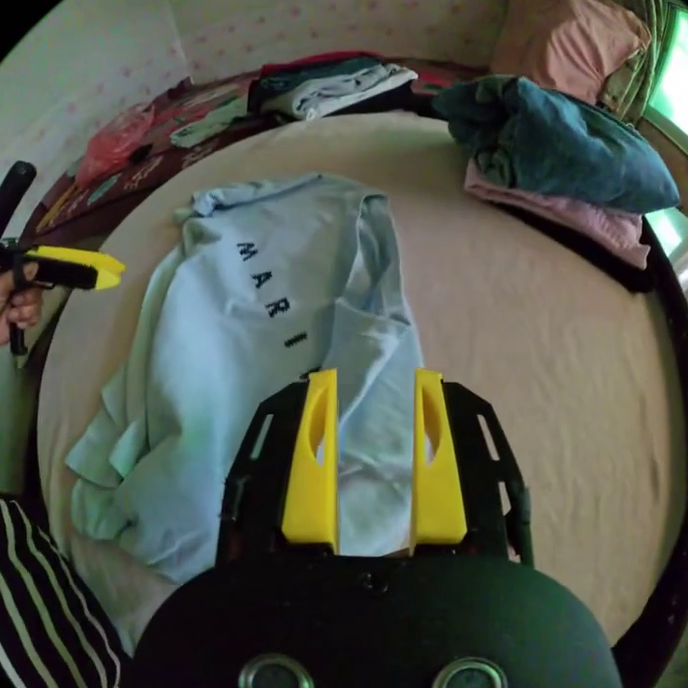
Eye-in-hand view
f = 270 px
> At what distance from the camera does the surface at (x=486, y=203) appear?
31.0 cm
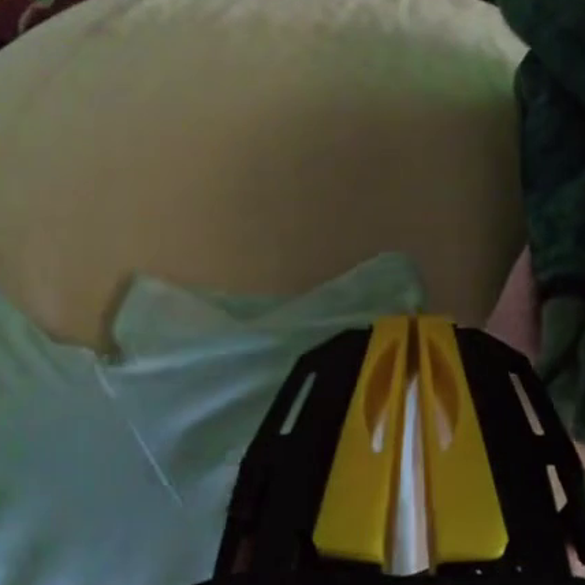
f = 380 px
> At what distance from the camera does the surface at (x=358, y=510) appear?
6.1 cm
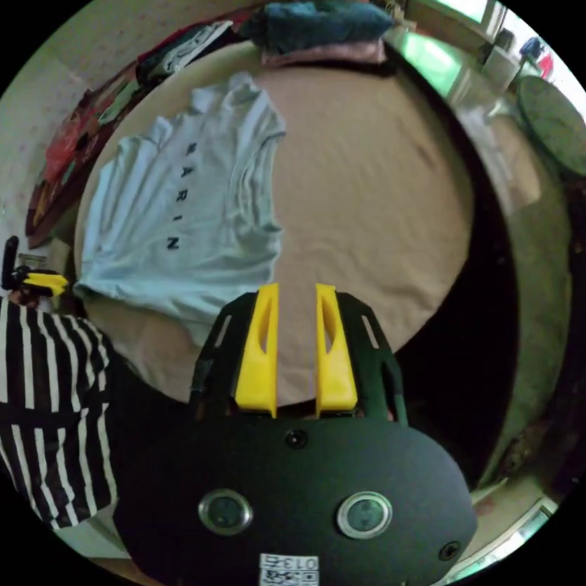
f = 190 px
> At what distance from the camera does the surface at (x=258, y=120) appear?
25.6 cm
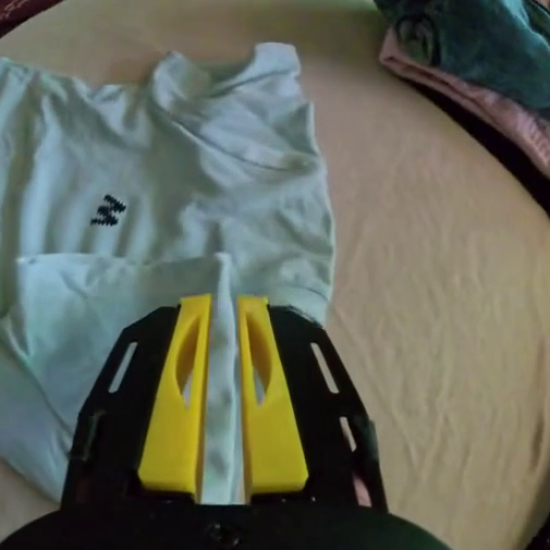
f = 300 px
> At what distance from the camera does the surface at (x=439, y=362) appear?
20.7 cm
